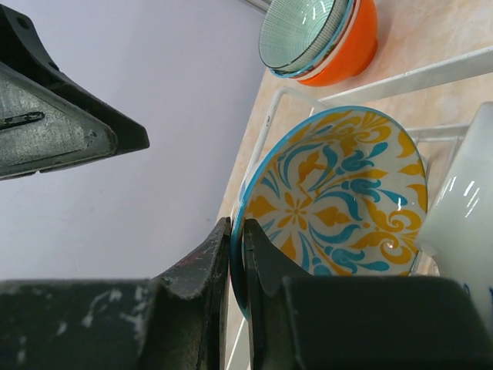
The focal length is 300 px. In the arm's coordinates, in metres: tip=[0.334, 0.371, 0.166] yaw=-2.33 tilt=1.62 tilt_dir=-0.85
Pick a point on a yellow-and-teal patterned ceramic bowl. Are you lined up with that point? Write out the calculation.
Yellow-and-teal patterned ceramic bowl: pixel (336, 196)
Where the gripper would land if lowered straight down: (375, 274)
Gap right in the picture ~ 0.014 m, after correcting for the viewing angle (in raw pixels, the point is left of the landing spot)
Gap up in the picture ~ 0.039 m
Picture right, in the arm's axes = (cos(yaw), sin(yaw)) = (cos(-2.33), sin(-2.33)) = (-0.688, -0.725)
Picture up, in the arm's axes = (-sin(yaw), cos(yaw)) = (0.725, -0.688)
Move = gap right * picture right + gap up * picture up = 0.014 * (-0.688, -0.725) + 0.039 * (0.725, -0.688) = (0.019, -0.037) m
Target = tip + move = (0.334, 0.371) + (0.019, -0.037) = (0.353, 0.334) m
Distance to move = sqrt(0.019**2 + (-0.037)**2) = 0.042 m
Lined up (within 0.02 m)? 0.042 >= 0.02, so no
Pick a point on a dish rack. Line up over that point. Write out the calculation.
Dish rack: pixel (476, 63)
Where the gripper would land if lowered straight down: (375, 274)
Gap right in the picture ~ 0.108 m
Gap up in the picture ~ 0.006 m
Picture right, in the arm's axes = (cos(yaw), sin(yaw)) = (cos(-2.33), sin(-2.33)) = (-0.688, -0.725)
Picture up, in the arm's axes = (-sin(yaw), cos(yaw)) = (0.725, -0.688)
Move = gap right * picture right + gap up * picture up = 0.108 * (-0.688, -0.725) + 0.006 * (0.725, -0.688) = (-0.070, -0.082) m
Target = tip + move = (0.334, 0.371) + (-0.070, -0.082) = (0.264, 0.289) m
Distance to move = sqrt((-0.070)**2 + (-0.082)**2) = 0.108 m
Lined up to begin with (within 0.02 m)? 0.108 >= 0.02, so no
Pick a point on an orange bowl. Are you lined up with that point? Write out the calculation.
Orange bowl: pixel (357, 53)
Where the gripper would land if lowered straight down: (375, 274)
Gap right in the picture ~ 0.061 m, after correcting for the viewing angle (in raw pixels, the point is left of the landing spot)
Gap up in the picture ~ 0.216 m
Picture right, in the arm's axes = (cos(yaw), sin(yaw)) = (cos(-2.33), sin(-2.33)) = (-0.688, -0.725)
Picture up, in the arm's axes = (-sin(yaw), cos(yaw)) = (0.725, -0.688)
Move = gap right * picture right + gap up * picture up = 0.061 * (-0.688, -0.725) + 0.216 * (0.725, -0.688) = (0.115, -0.193) m
Target = tip + move = (0.334, 0.371) + (0.115, -0.193) = (0.449, 0.178) m
Distance to move = sqrt(0.115**2 + (-0.193)**2) = 0.225 m
Lined up (within 0.02 m)? 0.225 >= 0.02, so no
